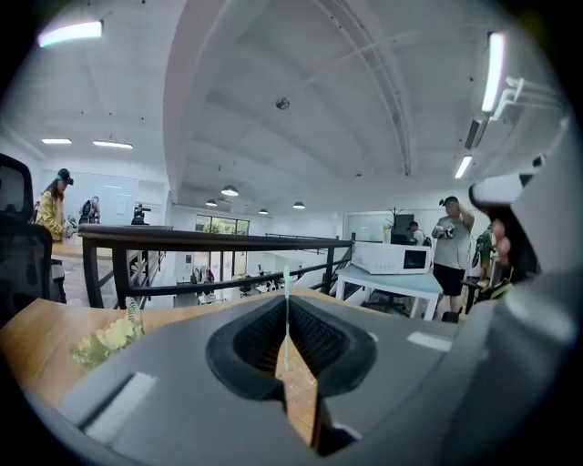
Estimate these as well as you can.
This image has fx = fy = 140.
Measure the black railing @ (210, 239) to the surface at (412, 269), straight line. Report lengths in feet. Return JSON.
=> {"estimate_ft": 4.7}
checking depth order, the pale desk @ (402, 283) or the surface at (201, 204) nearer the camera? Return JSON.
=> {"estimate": "pale desk @ (402, 283)"}
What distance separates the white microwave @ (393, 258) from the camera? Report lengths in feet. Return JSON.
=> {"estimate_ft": 3.1}
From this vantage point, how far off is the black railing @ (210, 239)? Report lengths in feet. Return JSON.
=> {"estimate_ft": 1.7}
